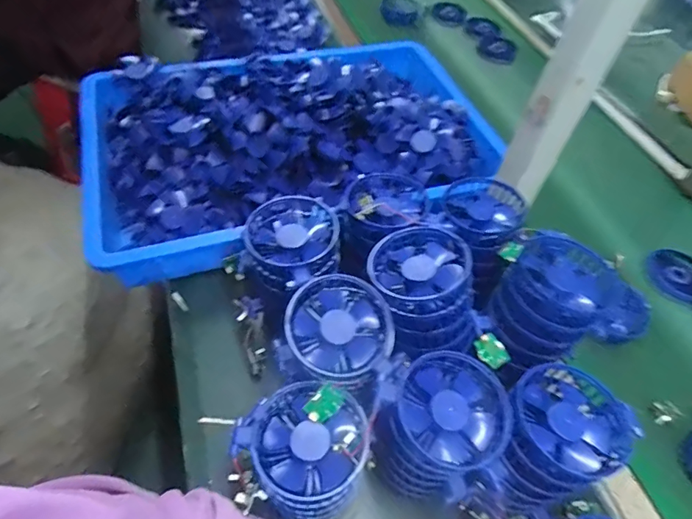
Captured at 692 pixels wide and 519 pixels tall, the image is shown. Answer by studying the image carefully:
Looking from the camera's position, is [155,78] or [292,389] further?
[155,78]

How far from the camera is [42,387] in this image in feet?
2.852

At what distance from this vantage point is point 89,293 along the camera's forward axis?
2.871 feet

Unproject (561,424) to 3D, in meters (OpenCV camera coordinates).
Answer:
(0.170, 0.130, 0.357)

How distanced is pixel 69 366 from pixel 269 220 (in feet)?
2.450

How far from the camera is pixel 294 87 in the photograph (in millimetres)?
598

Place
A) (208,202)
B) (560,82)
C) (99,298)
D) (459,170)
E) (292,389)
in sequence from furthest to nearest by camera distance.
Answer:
1. (99,298)
2. (459,170)
3. (208,202)
4. (560,82)
5. (292,389)

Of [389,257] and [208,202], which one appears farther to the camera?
[208,202]

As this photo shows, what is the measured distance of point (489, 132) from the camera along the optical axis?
68.6cm

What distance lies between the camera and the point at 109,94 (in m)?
0.642

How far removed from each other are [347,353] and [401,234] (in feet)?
0.419

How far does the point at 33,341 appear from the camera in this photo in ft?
2.920

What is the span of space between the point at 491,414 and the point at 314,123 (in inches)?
15.94

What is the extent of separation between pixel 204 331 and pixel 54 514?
0.364 meters

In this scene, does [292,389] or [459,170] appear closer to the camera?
[292,389]

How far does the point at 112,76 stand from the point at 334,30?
464 millimetres

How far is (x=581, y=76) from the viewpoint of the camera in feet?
1.343

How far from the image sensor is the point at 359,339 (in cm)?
39.7

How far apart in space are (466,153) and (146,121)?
434 millimetres

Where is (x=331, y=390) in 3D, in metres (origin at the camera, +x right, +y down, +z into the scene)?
(-0.012, 0.108, 0.373)

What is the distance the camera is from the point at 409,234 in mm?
445

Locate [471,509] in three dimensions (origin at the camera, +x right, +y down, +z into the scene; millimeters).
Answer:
(113, 225, 408)

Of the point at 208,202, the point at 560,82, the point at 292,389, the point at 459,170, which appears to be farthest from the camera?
the point at 459,170
